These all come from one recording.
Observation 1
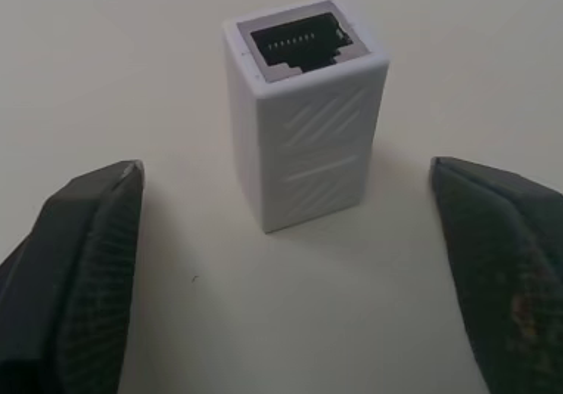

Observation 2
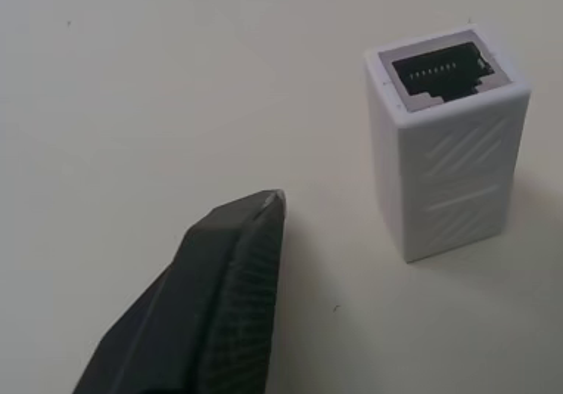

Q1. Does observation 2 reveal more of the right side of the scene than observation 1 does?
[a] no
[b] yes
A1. a

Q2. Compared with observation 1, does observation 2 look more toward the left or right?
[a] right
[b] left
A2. b

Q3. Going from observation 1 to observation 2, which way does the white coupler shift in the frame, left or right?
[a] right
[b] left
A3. a

